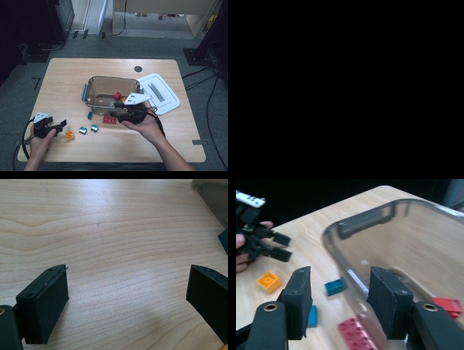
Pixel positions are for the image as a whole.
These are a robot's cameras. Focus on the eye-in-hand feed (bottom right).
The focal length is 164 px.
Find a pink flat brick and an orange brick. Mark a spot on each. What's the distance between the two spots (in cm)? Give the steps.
Pink flat brick: pixel (356, 334), depth ≈ 23.5 cm
Orange brick: pixel (268, 281), depth ≈ 32.0 cm
Offset across the image ≈ 17.1 cm
Depth offset = 32.0 - 23.5 = 8.5 cm
Distance = sqrt(offset across the image^2 + depth offset^2) = sqrt(17.1^2 + 8.5^2) = 19.1 cm
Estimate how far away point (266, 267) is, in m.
0.370
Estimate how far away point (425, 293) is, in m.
0.270
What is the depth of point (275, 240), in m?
0.390
